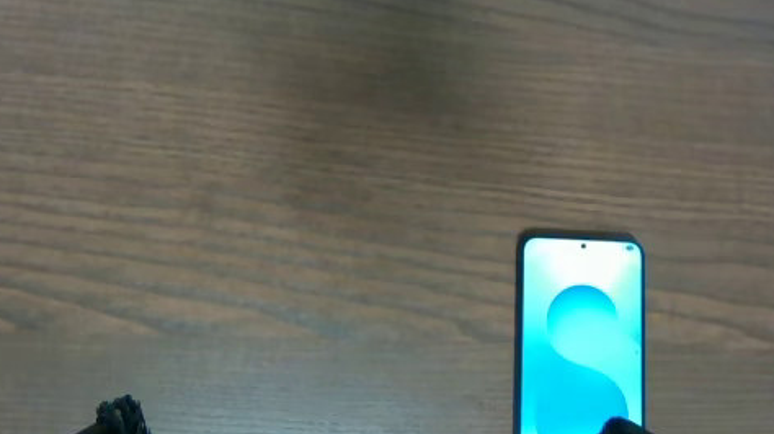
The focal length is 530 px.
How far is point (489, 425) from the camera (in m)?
0.301
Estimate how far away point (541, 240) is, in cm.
30.6
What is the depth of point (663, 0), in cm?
33.7
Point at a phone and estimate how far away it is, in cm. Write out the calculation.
Position in the image: (580, 268)
Edge pixels: (514, 372), (643, 374)
Size in pixels = sqrt((643 - 514)^2 + (374 - 372)^2) = 129 px
True size: about 7.6 cm
Distance = focal length * true size / size in pixels = 530 * 7.6 / 129 = 31.2 cm
